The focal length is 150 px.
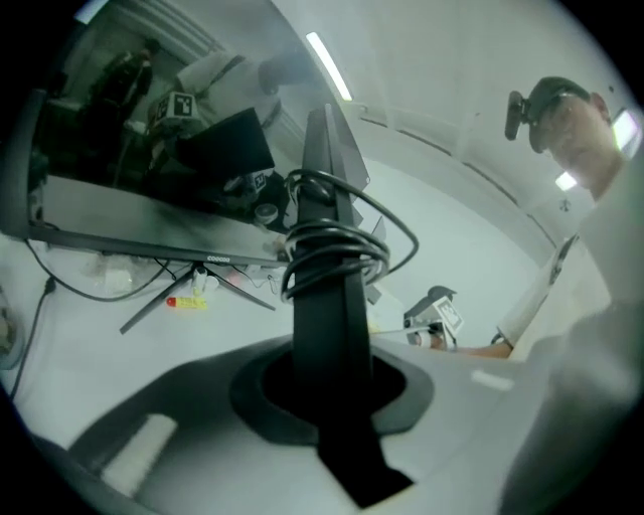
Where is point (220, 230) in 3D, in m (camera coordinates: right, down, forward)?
(-0.173, -0.043, 0.219)

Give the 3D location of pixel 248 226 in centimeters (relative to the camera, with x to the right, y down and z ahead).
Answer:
(-14.1, -5.4, 25.4)

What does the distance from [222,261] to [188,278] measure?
0.339ft

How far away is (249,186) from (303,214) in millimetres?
172

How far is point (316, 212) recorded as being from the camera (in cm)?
9.7

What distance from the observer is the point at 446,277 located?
5.939 feet

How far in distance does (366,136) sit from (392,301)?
3657 mm

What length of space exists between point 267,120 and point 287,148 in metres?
0.055

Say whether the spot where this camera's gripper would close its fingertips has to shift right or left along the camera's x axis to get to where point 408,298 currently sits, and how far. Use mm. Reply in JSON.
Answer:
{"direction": "right", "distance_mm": 1142}

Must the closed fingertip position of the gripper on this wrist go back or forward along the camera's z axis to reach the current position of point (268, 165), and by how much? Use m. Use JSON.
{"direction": "forward", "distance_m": 0.096}

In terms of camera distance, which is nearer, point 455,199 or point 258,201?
point 258,201

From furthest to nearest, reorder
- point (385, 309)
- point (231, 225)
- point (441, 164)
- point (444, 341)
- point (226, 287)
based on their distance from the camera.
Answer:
point (441, 164)
point (385, 309)
point (226, 287)
point (231, 225)
point (444, 341)

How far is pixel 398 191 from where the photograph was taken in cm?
244.8

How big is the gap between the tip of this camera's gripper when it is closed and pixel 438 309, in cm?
20.0

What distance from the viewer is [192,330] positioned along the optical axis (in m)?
0.198

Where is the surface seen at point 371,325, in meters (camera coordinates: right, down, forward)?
(0.167, 0.251, 0.514)

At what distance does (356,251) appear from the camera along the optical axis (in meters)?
0.081

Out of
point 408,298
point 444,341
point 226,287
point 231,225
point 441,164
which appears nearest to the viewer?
point 444,341

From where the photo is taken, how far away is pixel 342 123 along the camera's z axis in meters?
0.238

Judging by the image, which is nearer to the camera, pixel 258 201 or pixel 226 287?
pixel 258 201

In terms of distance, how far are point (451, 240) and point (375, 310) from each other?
1971 mm

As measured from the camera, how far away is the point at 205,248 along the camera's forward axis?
21.6 cm

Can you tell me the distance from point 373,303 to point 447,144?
3.517 metres

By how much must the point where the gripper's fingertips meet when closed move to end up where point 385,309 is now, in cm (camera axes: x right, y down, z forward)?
(41.5, 31.9, 89.1)

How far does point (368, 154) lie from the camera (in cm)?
284.8

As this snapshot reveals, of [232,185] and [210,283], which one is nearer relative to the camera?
[232,185]

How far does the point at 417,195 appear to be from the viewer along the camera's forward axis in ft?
7.521
